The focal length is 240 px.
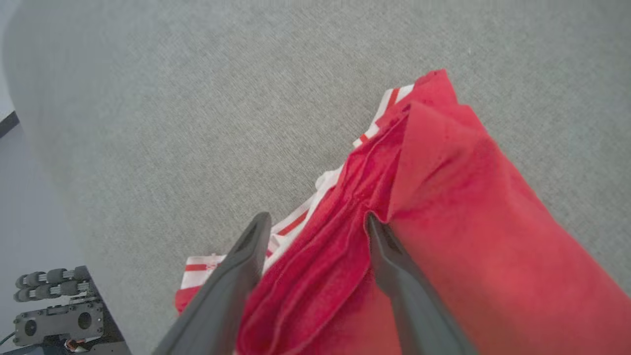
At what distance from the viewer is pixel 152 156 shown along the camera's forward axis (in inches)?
6.29

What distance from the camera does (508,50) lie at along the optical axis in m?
0.152

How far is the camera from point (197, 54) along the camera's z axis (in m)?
0.171

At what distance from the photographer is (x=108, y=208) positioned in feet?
0.533

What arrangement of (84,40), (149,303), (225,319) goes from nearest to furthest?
(225,319)
(149,303)
(84,40)

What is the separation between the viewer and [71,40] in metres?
0.199

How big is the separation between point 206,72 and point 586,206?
238 millimetres

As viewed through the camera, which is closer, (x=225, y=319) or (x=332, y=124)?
(x=225, y=319)

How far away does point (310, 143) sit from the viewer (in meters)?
0.143

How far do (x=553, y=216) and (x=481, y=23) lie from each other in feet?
0.427

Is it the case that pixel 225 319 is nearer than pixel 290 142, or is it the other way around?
pixel 225 319

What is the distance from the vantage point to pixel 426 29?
0.521 ft

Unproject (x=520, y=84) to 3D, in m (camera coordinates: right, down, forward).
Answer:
(0.127, -0.057, 0.144)

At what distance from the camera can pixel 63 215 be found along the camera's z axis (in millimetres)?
170

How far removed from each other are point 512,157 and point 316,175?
4.27 inches

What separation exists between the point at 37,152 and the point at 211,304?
23.8 centimetres

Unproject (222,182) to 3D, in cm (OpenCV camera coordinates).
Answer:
(-5.4, 0.3, 14.6)

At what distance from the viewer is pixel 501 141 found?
0.133 m

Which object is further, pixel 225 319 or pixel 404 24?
pixel 404 24

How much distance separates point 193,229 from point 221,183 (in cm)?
3.2

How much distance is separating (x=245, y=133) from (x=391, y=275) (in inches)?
4.51

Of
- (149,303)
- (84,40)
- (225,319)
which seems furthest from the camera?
(84,40)

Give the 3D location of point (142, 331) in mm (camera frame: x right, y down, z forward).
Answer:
(-99, 90, 138)
